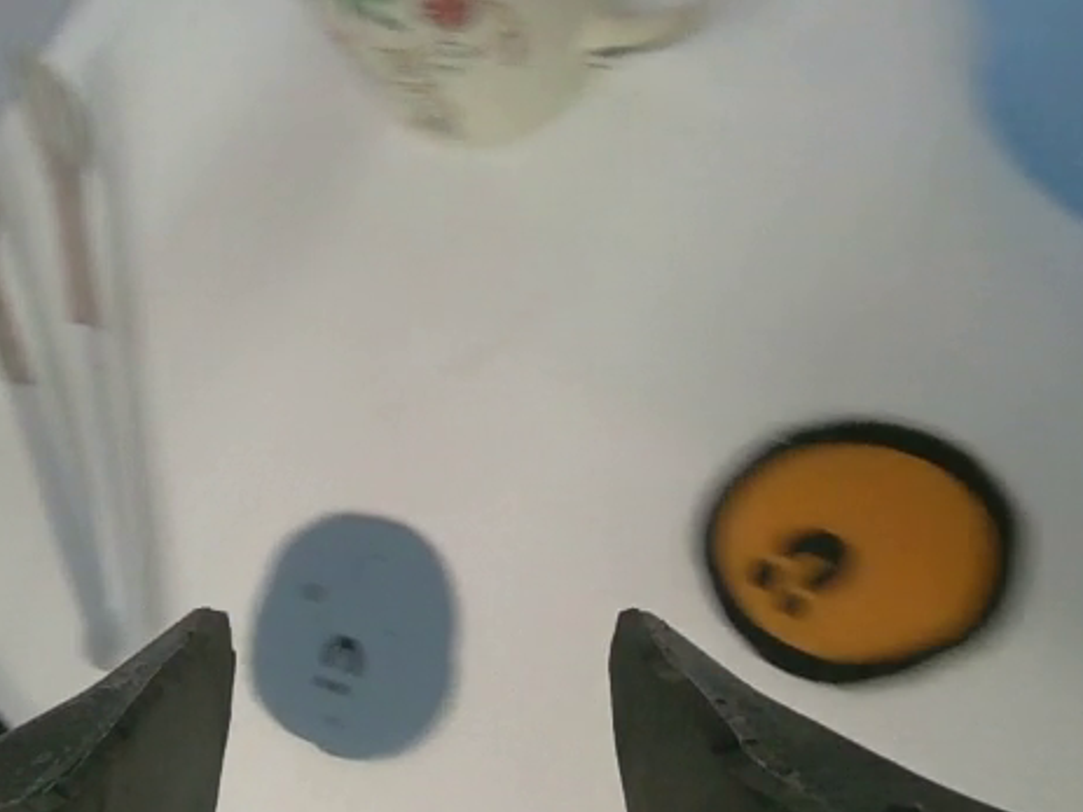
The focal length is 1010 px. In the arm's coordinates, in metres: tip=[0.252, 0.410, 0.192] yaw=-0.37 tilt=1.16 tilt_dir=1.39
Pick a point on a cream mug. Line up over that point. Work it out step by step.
Cream mug: at (478, 33)
Going straight down, the gripper lands at: (659, 695)
Gap right in the image ~ -0.036 m
Gap up in the image ~ 0.210 m
Image right, in the arm's axes = (cos(yaw), sin(yaw)) = (cos(-0.37), sin(-0.37)) = (0.932, -0.362)
Image up, in the arm's axes = (-sin(yaw), cos(yaw)) = (0.362, 0.932)
Move = gap right * image right + gap up * image up = -0.036 * (0.932, -0.362) + 0.210 * (0.362, 0.932) = (0.042, 0.209) m
Target = tip + move = (0.252, 0.410) + (0.042, 0.209) = (0.294, 0.619) m
Distance to move = sqrt(0.042**2 + 0.209**2) = 0.213 m
Lined up before moving (within 0.02 m)? 0.213 >= 0.02, so no
